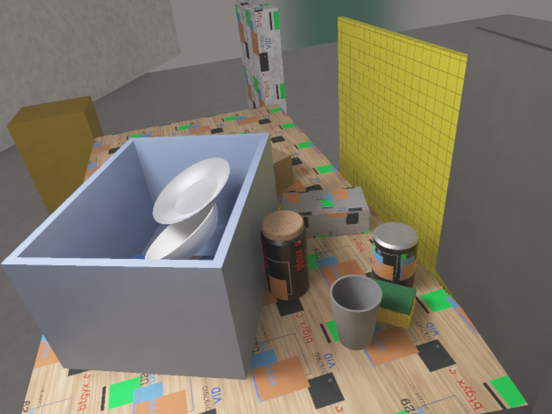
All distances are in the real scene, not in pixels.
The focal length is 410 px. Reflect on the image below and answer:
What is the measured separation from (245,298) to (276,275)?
10.6 centimetres

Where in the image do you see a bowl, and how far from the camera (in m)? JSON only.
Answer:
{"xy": [182, 233], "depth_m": 0.770}

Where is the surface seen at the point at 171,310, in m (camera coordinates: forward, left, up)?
(0.543, 0.138, -0.137)

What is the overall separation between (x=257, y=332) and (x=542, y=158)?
48.8cm

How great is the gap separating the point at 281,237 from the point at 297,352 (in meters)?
0.18

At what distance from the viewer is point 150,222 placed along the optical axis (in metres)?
0.92

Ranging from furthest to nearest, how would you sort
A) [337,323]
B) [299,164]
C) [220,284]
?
[299,164]
[337,323]
[220,284]

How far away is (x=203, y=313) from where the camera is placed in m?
0.54

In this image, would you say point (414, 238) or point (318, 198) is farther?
point (318, 198)

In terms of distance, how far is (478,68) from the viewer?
1.379 feet

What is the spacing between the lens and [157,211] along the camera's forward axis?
0.75 m

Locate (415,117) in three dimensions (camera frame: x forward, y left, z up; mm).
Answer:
(1166, -398, 254)

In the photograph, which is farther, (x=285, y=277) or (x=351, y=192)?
(x=351, y=192)

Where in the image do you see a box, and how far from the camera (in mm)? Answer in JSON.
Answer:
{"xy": [330, 211], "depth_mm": 846}

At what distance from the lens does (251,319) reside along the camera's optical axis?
2.118ft

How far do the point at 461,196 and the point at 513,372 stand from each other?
20.0 cm

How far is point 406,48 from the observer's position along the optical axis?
3.724 ft

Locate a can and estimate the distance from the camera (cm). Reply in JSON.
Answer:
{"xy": [394, 254], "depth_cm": 66.6}

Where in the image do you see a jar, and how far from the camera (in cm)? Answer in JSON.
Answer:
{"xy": [285, 255], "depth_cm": 67.0}

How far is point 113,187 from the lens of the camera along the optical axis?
0.78 m

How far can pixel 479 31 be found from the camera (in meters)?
0.41
